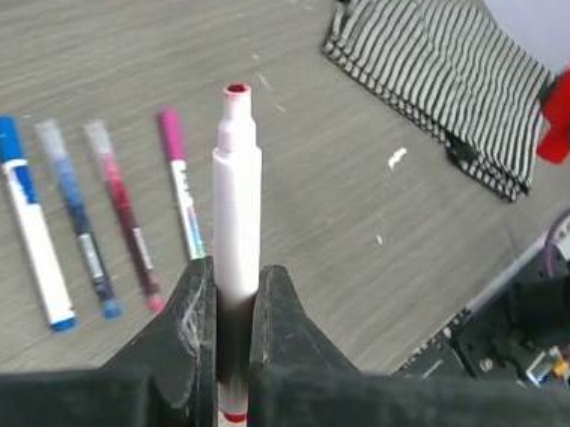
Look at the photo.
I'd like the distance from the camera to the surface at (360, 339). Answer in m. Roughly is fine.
approximately 0.48 m
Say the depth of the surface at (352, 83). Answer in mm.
approximately 570 mm
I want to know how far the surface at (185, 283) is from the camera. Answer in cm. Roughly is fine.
approximately 13 cm
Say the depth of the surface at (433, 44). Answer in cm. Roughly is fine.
approximately 64 cm
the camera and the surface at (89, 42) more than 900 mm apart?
no
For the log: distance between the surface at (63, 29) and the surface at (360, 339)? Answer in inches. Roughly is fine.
approximately 13 in
